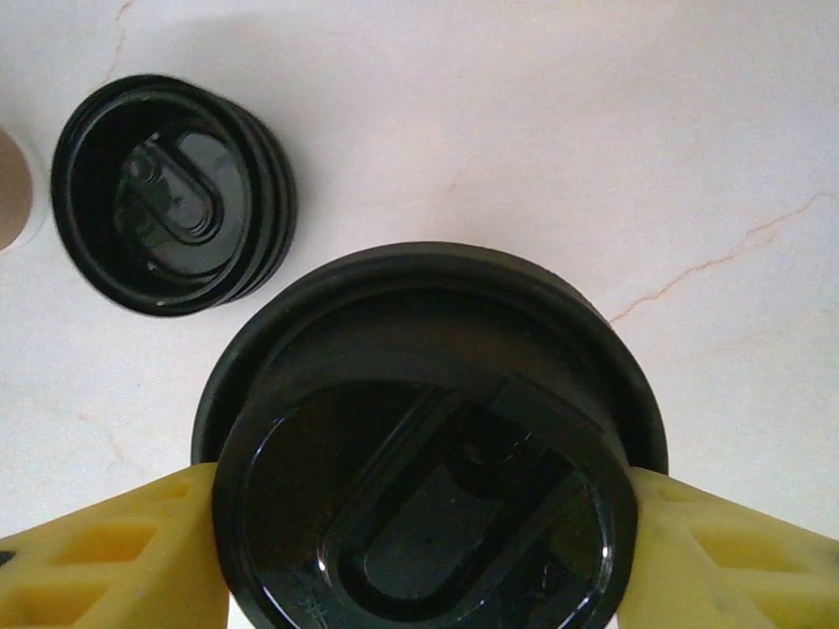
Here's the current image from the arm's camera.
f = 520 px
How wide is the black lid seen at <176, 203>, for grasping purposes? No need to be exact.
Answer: 9 cm
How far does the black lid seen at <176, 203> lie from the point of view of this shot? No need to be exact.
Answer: 21 cm
